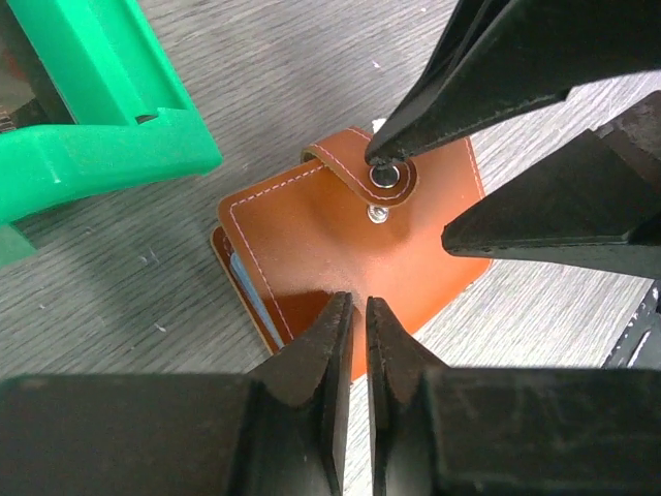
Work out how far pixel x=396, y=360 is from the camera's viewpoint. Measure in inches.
3.4 in.
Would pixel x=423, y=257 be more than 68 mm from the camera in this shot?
Yes.
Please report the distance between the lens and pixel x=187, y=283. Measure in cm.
14.8 cm.
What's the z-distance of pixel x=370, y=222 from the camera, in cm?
15.7 cm.
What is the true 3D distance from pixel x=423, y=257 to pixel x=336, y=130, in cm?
6.2 cm.
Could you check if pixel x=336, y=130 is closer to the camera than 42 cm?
Yes.
